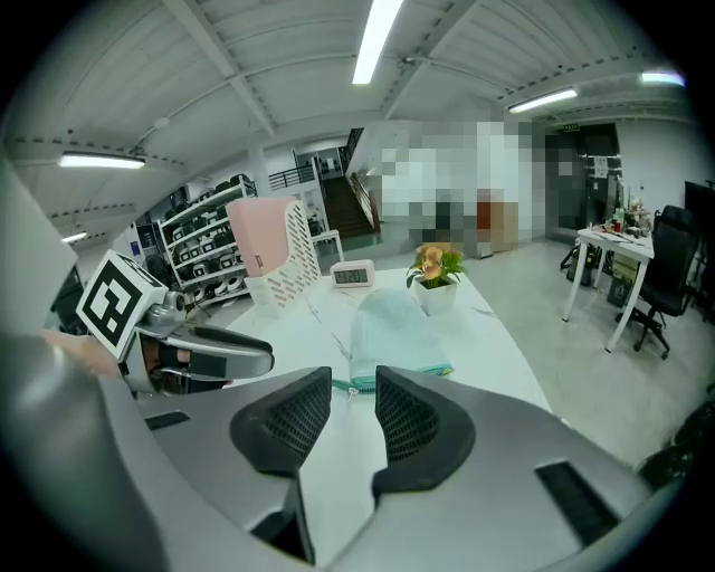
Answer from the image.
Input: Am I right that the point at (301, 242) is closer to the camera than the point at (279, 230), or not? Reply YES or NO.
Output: NO
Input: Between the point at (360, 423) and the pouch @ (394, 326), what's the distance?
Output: approx. 15.4 centimetres
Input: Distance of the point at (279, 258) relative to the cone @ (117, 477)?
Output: not found
